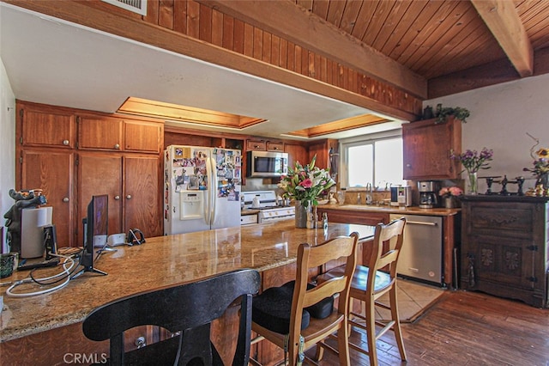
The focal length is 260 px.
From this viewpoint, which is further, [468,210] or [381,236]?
[468,210]

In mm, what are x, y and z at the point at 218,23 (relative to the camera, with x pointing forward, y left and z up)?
(1650, 361, 1023)

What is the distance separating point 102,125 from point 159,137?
0.64 meters

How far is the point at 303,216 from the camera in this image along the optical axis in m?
2.21

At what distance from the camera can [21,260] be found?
1.22 m

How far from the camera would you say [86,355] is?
3.17 feet

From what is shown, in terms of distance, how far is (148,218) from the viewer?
3289 mm

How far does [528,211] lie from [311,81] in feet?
8.42

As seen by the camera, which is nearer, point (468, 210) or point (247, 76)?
point (247, 76)

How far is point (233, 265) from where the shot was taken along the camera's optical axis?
1.23 meters

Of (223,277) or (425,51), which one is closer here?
(223,277)

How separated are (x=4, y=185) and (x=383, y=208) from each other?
13.1 feet

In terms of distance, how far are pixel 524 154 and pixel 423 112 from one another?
1.23 meters

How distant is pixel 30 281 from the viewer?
988 millimetres

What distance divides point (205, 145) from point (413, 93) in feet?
10.3

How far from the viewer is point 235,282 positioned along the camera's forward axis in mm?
790

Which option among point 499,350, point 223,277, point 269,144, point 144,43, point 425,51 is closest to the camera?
point 223,277

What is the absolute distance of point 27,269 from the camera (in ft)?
3.68

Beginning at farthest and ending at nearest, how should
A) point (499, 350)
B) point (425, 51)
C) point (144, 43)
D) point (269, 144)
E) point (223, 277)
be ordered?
point (269, 144)
point (425, 51)
point (499, 350)
point (144, 43)
point (223, 277)

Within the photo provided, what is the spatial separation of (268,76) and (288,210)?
9.02 ft

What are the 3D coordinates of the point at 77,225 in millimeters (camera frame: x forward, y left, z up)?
(2852, 2186, -472)

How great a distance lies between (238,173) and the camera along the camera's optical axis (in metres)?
3.75

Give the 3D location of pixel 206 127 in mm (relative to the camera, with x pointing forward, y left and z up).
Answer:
(3879, 1030, 836)
